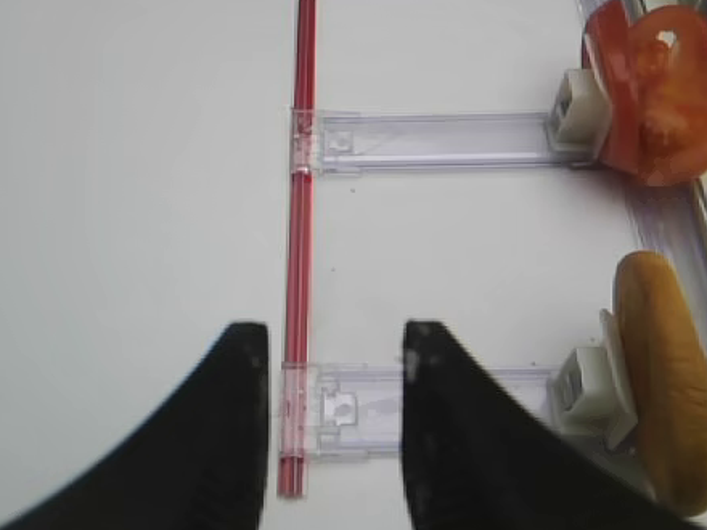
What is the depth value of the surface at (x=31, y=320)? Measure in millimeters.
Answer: 363mm.
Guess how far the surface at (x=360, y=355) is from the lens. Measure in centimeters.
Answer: 35.2cm.
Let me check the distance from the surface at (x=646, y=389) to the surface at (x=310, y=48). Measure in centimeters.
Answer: 26.3cm.
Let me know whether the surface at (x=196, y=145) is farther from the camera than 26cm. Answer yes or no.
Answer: Yes.
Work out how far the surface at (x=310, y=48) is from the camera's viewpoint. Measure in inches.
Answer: 17.3in.
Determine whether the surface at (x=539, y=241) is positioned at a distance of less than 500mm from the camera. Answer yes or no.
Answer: Yes.
